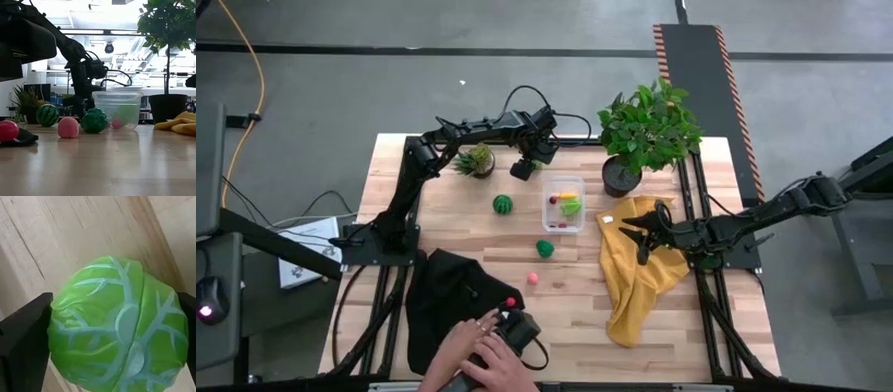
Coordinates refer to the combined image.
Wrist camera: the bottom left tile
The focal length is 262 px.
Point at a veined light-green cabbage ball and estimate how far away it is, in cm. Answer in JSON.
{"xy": [118, 330], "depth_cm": 8.1}
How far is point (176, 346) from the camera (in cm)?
8.4
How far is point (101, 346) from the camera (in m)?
0.081
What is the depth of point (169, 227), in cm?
10.7
